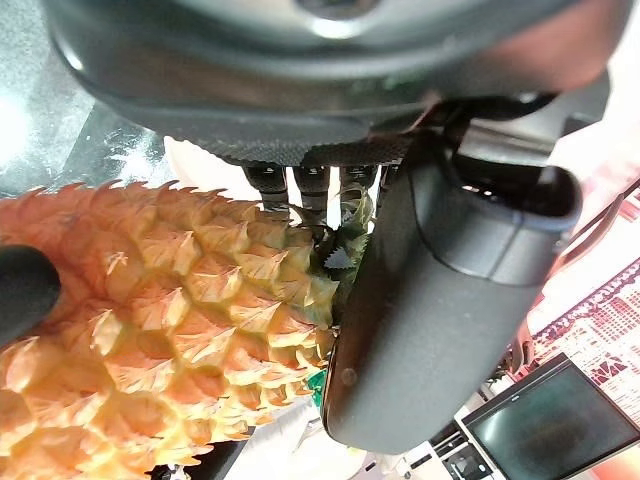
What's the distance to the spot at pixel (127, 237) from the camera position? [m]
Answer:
0.089 meters
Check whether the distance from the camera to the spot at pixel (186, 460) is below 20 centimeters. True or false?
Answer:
True
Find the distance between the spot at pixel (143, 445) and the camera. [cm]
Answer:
9.0 centimeters
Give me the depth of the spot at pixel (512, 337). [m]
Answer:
0.061 meters
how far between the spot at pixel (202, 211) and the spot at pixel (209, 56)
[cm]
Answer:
6.0 centimeters
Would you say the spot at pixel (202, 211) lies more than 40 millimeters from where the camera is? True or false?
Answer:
True
